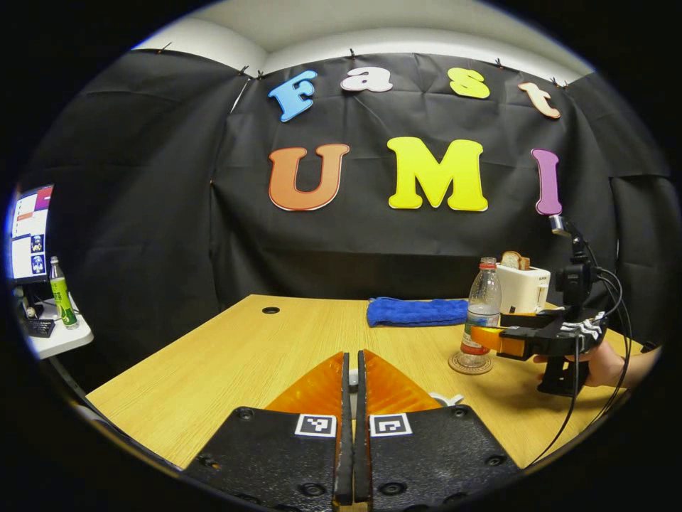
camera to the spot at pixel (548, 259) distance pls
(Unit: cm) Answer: around 59.7 centimeters
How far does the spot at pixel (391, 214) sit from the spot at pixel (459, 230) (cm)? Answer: around 23.4 centimeters
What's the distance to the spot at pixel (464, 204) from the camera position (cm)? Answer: around 65.6 centimeters
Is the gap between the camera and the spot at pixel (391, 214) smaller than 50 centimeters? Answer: no
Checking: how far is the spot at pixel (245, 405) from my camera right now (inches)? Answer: around 9.3 inches
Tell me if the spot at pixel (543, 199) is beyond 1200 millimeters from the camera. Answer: no
